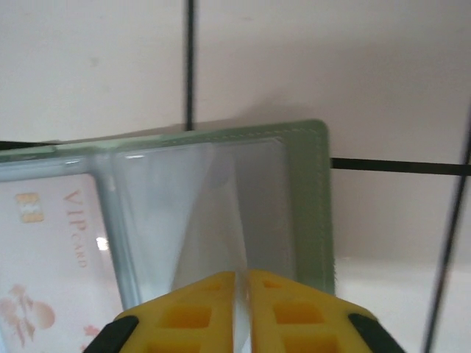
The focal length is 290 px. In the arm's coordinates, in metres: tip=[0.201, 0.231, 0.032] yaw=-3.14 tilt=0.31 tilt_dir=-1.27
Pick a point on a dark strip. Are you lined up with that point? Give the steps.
Dark strip: pixel (447, 253)
Where the gripper would land: (246, 256)
Offset right in the picture ≈ 0.077 m
Offset up in the picture ≈ 0.001 m
Picture right, in the arm's axes = (cos(yaw), sin(yaw)) = (cos(-3.14), sin(-3.14)) = (-1.000, -0.002)
Picture up, in the arm's axes = (-sin(yaw), cos(yaw)) = (0.002, -1.000)
Move = offset right · picture right + offset up · picture up = 0.077 · (-1.000, -0.002) + 0.001 · (0.002, -1.000) = (-0.077, -0.001) m
New position = tip + move = (0.201, 0.231) + (-0.077, -0.001) = (0.124, 0.230) m
Length of the move = √((-0.077)² + (-0.001)²) = 0.077 m
Lined up (within 0.02 m)? 0.077 ≥ 0.02, so no
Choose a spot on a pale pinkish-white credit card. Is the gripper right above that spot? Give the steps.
Pale pinkish-white credit card: pixel (59, 294)
Where the gripper would land: (246, 256)
Offset right in the picture ≈ -0.075 m
Offset up in the picture ≈ -0.015 m
Picture right, in the arm's axes = (cos(yaw), sin(yaw)) = (cos(-3.14), sin(-3.14)) = (-1.000, -0.002)
Picture up, in the arm's axes = (-sin(yaw), cos(yaw)) = (0.002, -1.000)
Move = offset right · picture right + offset up · picture up = -0.075 · (-1.000, -0.002) + (-0.015) · (0.002, -1.000) = (0.075, 0.015) m
New position = tip + move = (0.201, 0.231) + (0.075, 0.015) = (0.276, 0.246) m
Length of the move = √(0.075² + 0.015²) = 0.076 m
Lined up (within 0.02 m)? 0.076 ≥ 0.02, so no
